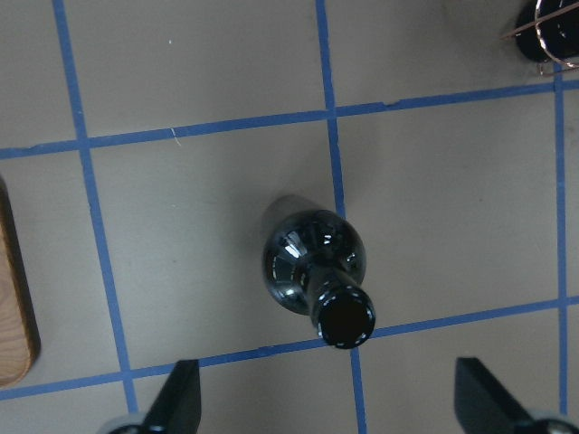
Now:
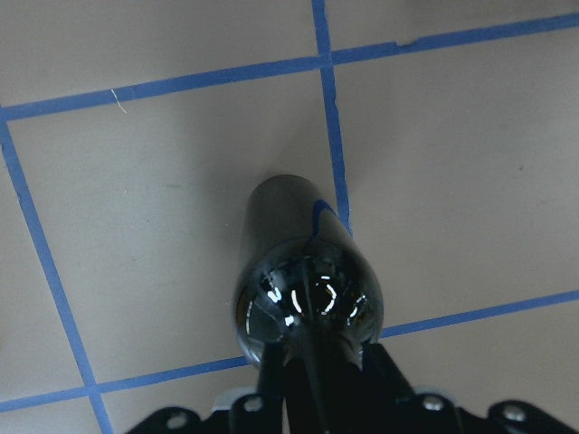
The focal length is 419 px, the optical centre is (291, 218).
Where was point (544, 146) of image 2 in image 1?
[497, 184]
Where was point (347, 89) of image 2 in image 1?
[347, 134]
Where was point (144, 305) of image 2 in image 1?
[178, 300]
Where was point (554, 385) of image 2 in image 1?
[519, 389]
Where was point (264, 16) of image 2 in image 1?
[287, 81]
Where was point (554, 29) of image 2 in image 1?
[499, 97]
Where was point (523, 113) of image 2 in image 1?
[480, 158]
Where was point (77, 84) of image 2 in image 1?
[146, 123]
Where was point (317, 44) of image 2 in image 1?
[325, 102]
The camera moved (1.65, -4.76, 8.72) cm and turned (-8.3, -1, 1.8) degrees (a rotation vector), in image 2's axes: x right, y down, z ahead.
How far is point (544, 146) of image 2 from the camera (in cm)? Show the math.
In image 1: (497, 184)
Lens distortion: small
Without the rotation = (497, 184) rotated by (8.3, 1, -1.8) degrees = (509, 114)
Disparity in x = 509 - 544 = -35 px
Pixels from centre = 509 - 291 = 218 px
Depth = (focal length × move right - pixels from centre × move ahead) / disparity = (419 × 1.65 - 218 × 8.72) / (-35) = (691.35 - 1900.96) / (-35) = -1209.61 / (-35) = 34.6 cm
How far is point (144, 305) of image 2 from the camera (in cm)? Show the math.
In image 1: (178, 300)
Lens distortion: small
Without the rotation = (178, 300) rotated by (8.3, 1, -1.8) degrees = (189, 241)
Disparity in y = 241 - 305 = -64 px
Pixels from centre = 241 - 218 = 23 px
Depth = (focal length × move down - pixels from centre × move ahead) / disparity = (419 × (-4.76) - 23 × 8.72) / (-64) = (-1994.44 - 200.56) / (-64) = -2195 / (-64) = 34.3 cm
